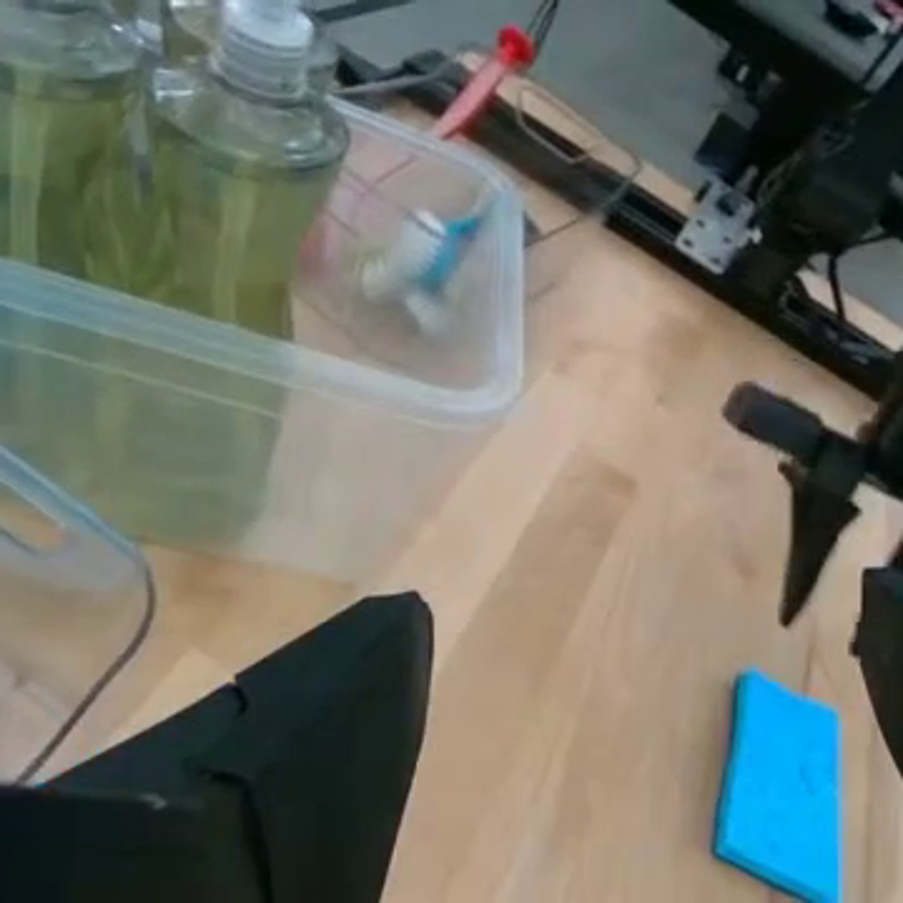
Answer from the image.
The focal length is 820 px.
> Robot, how far forward along the tool axis is the light-blue sponge at pixel <776, 839> from your fingertips? Reply in plain English.
In the gripper's forward direction, the gap from the tips to the light-blue sponge at pixel <776, 839> measures 20.2 centimeters.
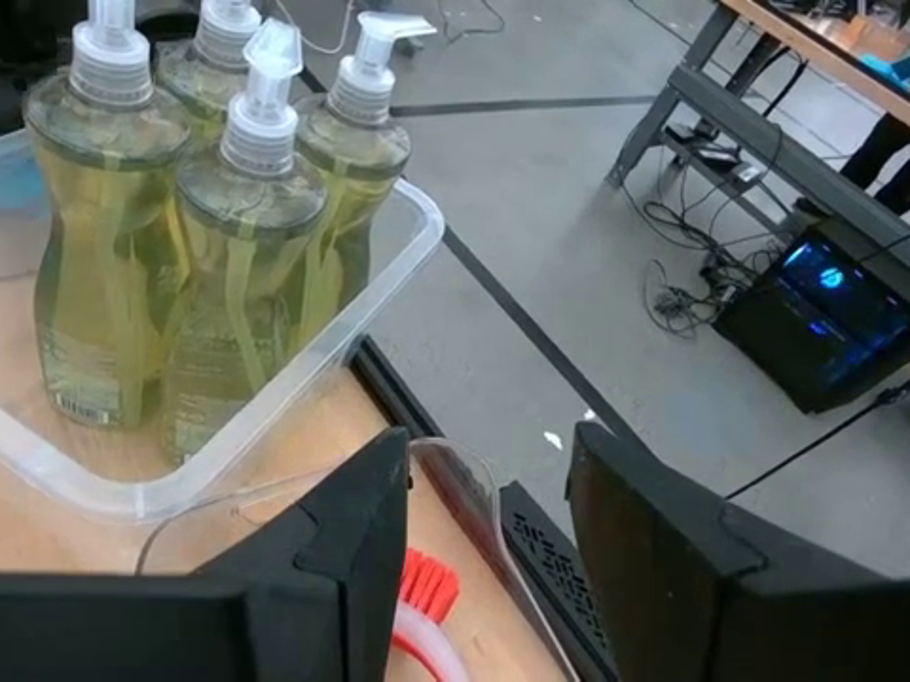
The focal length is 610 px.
> Robot, how far forward along the tool axis is the red brush at pixel <427, 580> from your fingertips? Reply in plain English.
In the gripper's forward direction, the gap from the tips to the red brush at pixel <427, 580> measures 16.8 centimeters.
